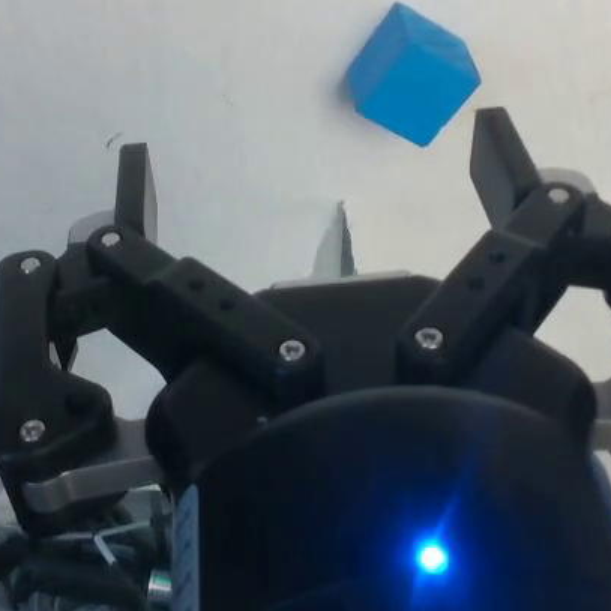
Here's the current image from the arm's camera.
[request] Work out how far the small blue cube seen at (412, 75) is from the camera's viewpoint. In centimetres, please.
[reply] roughly 49.3 centimetres
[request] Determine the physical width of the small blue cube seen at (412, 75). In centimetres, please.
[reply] roughly 6.7 centimetres
